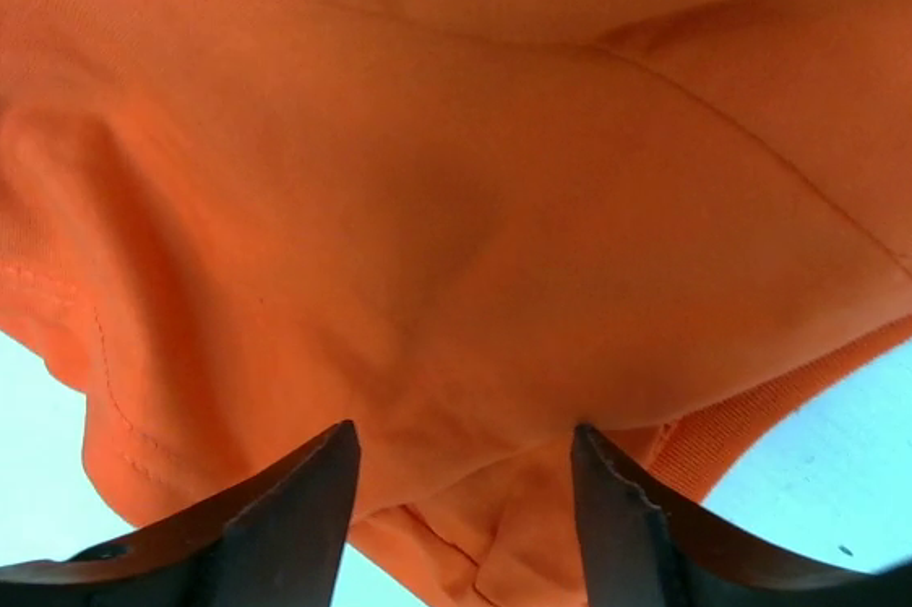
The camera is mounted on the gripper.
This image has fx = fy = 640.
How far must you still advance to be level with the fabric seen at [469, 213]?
2.1 centimeters.
